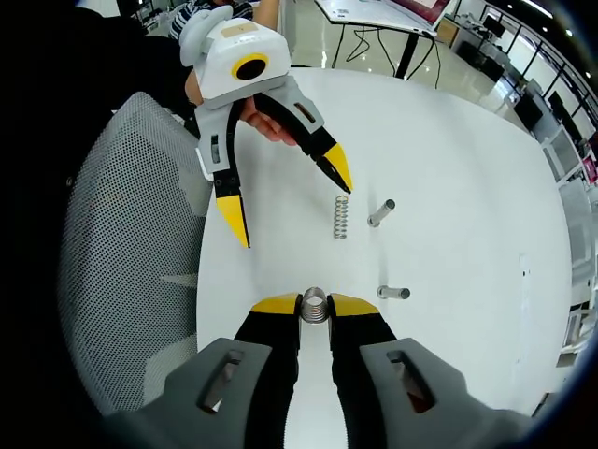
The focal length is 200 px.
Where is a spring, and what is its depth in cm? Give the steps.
Location: (341, 203)
Edges: (341, 195), (341, 238)
Apparent span = 238 − 195 = 43 px
Actual span ≈ 5.7 cm
Distance = focal length × actual span ÷ apparent span = 200 × 5.7 ÷ 43 = 26.5 cm
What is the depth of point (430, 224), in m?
0.256
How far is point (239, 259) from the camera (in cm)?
23.0
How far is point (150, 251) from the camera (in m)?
0.192
